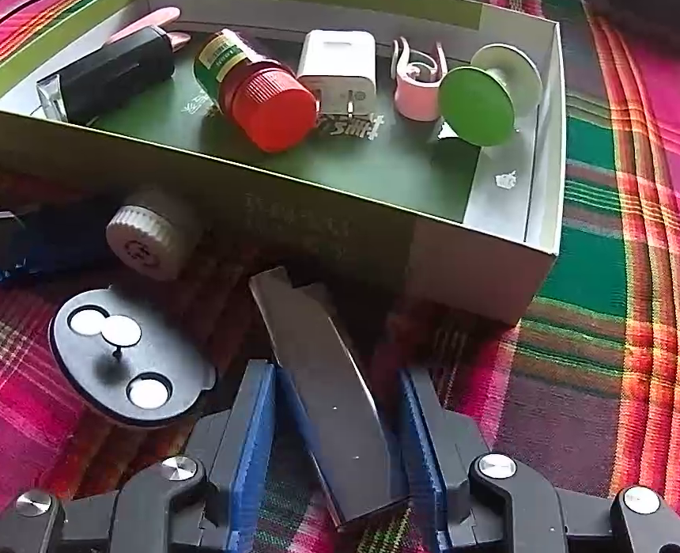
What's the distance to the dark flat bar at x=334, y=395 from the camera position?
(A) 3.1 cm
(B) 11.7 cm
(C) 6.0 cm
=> B
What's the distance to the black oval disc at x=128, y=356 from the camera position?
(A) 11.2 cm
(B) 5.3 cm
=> A
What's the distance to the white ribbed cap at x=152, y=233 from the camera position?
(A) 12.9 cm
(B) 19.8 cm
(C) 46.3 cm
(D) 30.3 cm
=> A
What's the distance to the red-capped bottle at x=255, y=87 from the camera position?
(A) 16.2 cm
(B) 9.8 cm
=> A
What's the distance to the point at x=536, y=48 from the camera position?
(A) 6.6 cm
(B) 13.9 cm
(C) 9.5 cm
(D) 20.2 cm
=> D
